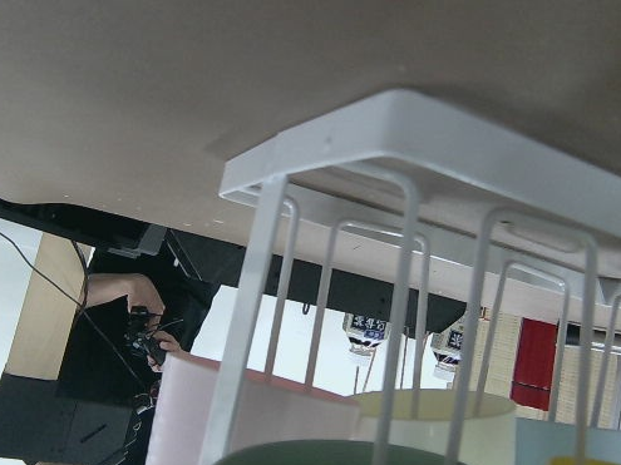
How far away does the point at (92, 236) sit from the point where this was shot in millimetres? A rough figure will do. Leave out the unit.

618

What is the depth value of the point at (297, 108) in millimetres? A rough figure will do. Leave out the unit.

148

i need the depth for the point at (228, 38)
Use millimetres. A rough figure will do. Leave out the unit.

115

